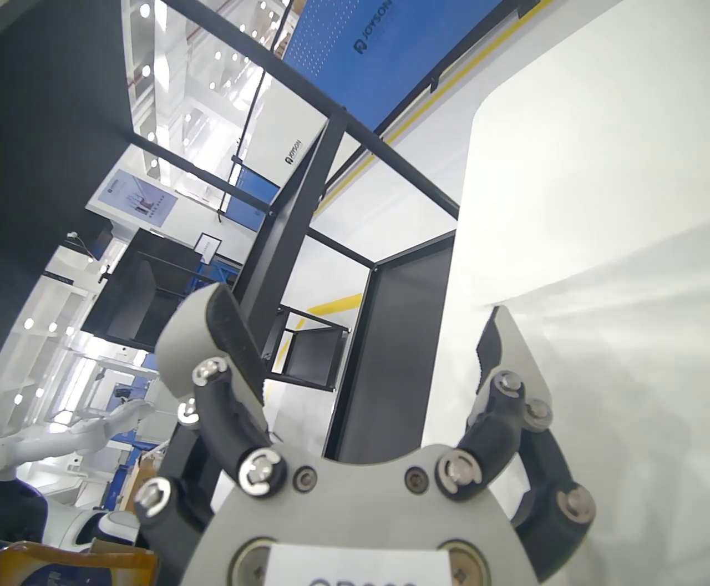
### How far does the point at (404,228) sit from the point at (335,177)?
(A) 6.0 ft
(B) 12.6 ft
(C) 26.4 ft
(A) 6.0 ft

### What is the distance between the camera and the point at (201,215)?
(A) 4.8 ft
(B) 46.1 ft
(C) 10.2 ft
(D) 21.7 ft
(C) 10.2 ft

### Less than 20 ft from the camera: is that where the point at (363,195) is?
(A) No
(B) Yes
(B) Yes

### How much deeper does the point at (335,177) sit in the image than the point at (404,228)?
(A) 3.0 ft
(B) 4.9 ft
(B) 4.9 ft

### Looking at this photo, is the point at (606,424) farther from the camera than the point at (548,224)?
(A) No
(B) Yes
(A) No

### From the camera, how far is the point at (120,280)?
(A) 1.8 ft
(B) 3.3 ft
(B) 3.3 ft

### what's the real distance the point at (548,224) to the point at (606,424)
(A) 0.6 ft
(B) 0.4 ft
(B) 0.4 ft

